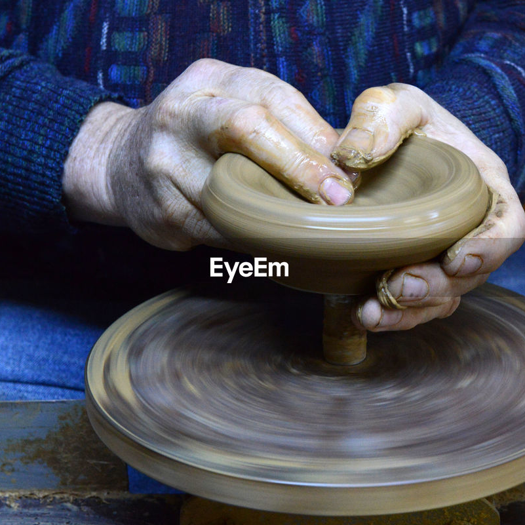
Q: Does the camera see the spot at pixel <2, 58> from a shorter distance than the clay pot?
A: No.
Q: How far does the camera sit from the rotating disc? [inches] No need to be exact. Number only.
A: 27
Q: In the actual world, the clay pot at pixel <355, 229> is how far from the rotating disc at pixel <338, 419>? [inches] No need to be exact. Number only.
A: 5
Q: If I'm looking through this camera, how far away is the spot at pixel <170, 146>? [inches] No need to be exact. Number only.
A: 30
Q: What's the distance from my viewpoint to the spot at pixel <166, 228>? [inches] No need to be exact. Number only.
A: 31
